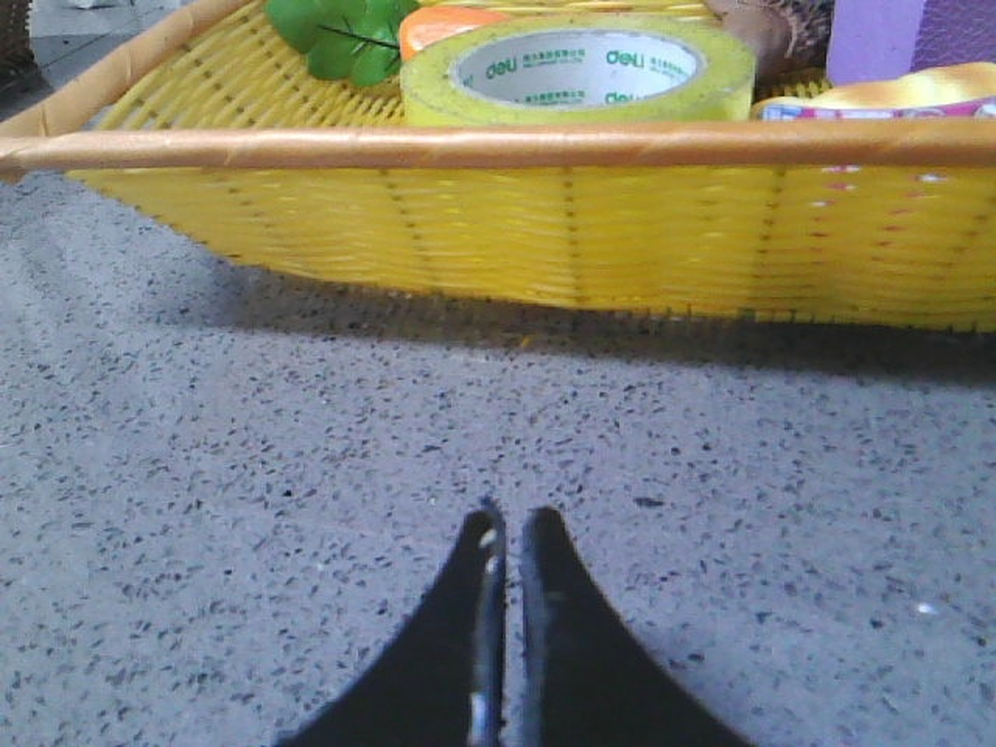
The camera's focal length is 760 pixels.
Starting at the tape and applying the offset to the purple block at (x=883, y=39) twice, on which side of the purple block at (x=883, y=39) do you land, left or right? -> right
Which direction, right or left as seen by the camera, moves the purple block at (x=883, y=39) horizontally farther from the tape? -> right
